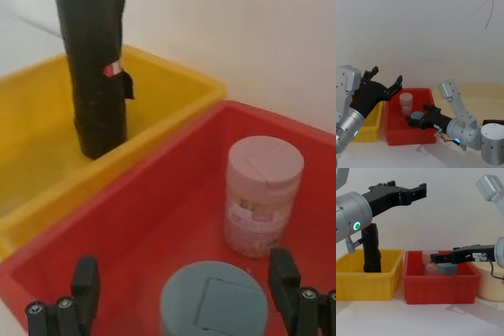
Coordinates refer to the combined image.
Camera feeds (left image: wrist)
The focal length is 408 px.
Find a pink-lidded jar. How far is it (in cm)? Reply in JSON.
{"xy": [260, 194], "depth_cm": 26.1}
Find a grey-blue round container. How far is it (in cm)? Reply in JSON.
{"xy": [216, 303], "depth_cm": 18.6}
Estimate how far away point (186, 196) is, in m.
0.348
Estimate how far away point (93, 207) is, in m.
0.255
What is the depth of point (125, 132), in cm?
39.1
